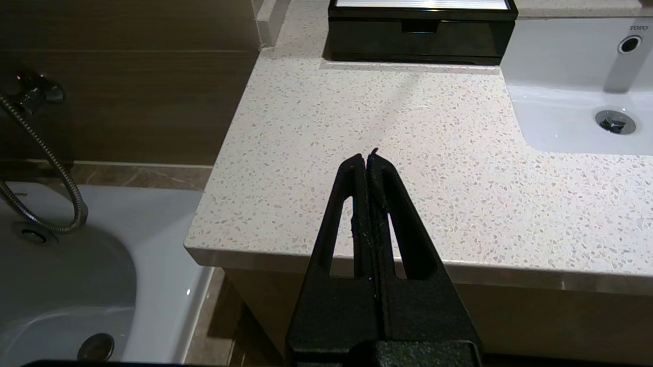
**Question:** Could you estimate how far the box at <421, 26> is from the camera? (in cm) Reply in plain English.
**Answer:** The depth of the box at <421, 26> is 42.1cm.

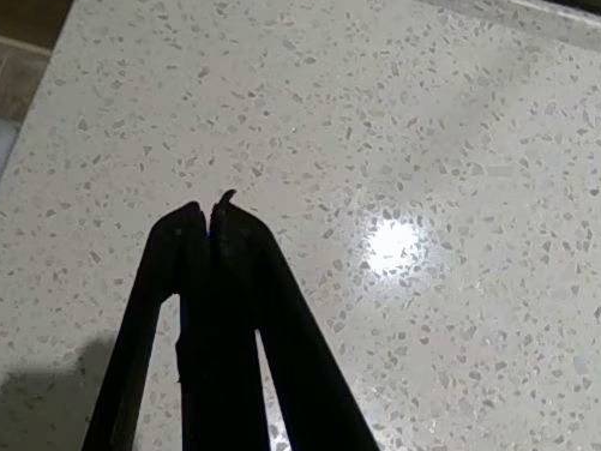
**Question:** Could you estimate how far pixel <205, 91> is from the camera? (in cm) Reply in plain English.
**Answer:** The depth of pixel <205, 91> is 36.1cm.

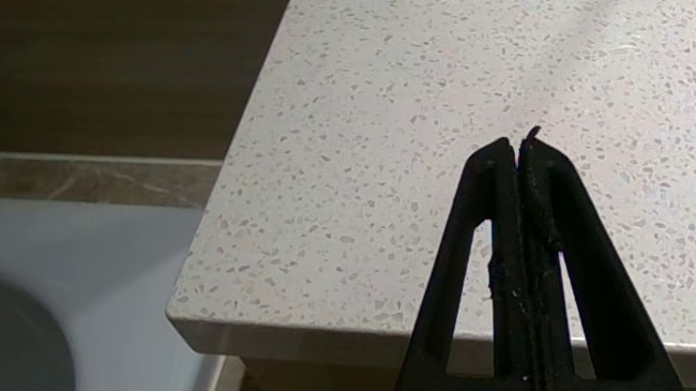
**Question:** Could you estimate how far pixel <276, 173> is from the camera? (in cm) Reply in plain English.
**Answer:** The depth of pixel <276, 173> is 37.3cm.

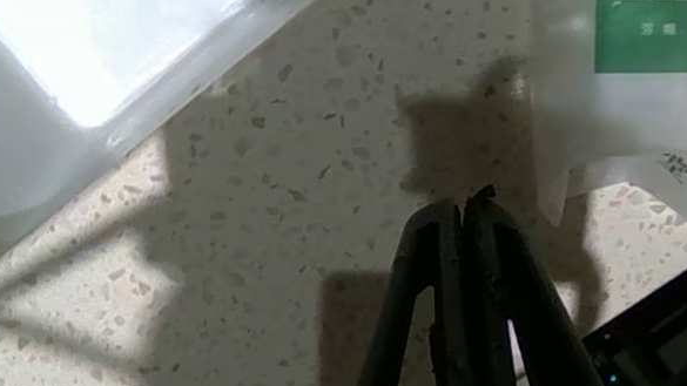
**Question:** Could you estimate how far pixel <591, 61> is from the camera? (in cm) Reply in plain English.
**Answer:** The depth of pixel <591, 61> is 18.3cm.

